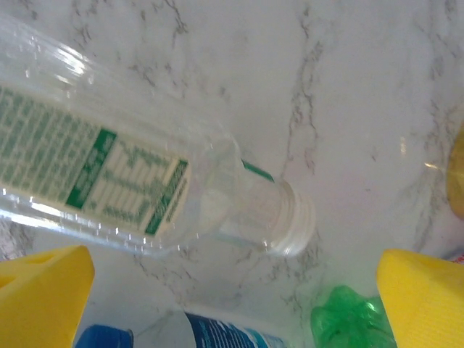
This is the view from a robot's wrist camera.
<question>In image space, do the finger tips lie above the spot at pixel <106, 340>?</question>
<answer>Yes.</answer>
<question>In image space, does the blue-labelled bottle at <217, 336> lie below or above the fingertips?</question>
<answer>In the photo, the blue-labelled bottle at <217, 336> is below the fingertips.</answer>
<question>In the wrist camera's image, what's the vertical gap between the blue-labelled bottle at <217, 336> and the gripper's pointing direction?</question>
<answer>In the gripper frame, the vertical correction needed to align with the blue-labelled bottle at <217, 336> is 10 cm down.</answer>
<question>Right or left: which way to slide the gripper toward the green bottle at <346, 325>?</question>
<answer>The green bottle at <346, 325> lies to the gripper's right.</answer>
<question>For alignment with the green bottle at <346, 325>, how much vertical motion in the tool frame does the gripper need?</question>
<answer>On the wrist cam picture, the green bottle at <346, 325> is away from where the fingers aim, vertically, by 12 cm down.</answer>
